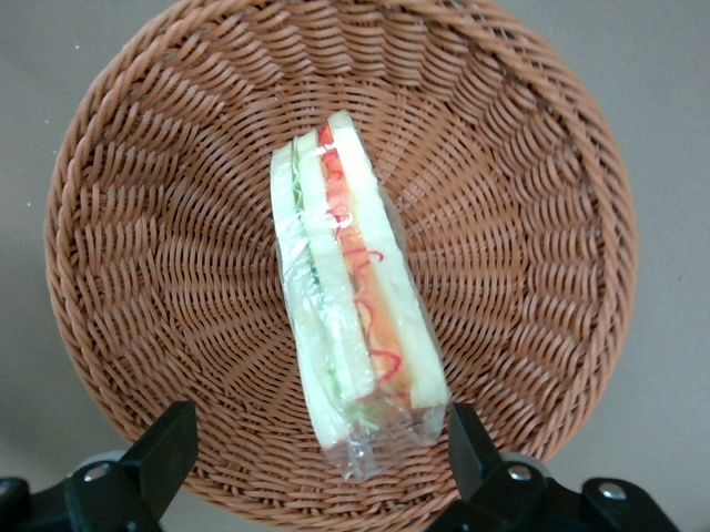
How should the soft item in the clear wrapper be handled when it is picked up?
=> It should be gripped gently across its narrow sides so that it is not crushed.
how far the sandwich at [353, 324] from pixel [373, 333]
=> Roughly 0.8 centimetres
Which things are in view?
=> A wrapped sandwich, a wicker basket and black gripper fingers.
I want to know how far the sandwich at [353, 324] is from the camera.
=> Roughly 16.6 centimetres
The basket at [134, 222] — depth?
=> Roughly 24.6 centimetres
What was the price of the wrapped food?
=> The price cannot be determined from the photo.
